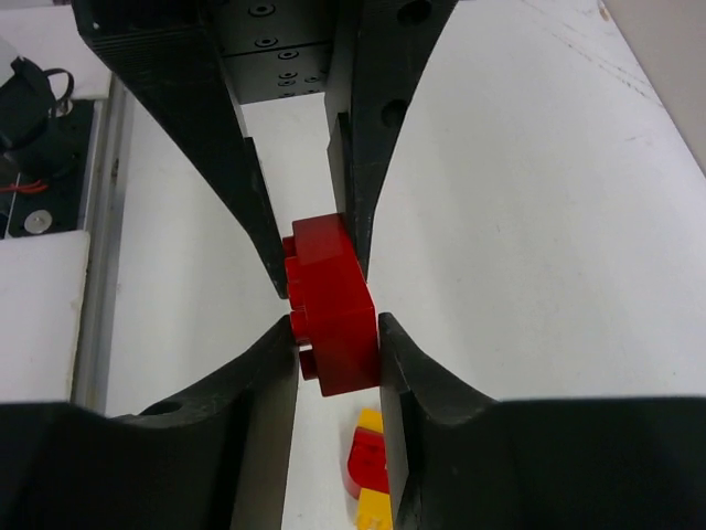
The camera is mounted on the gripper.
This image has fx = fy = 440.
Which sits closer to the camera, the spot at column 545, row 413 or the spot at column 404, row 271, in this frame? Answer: spot at column 545, row 413
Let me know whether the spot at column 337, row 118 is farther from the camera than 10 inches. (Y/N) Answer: N
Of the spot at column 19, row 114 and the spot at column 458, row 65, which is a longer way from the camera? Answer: spot at column 458, row 65
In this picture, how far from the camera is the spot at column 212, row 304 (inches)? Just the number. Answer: 17.8
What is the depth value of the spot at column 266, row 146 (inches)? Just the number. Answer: 21.3
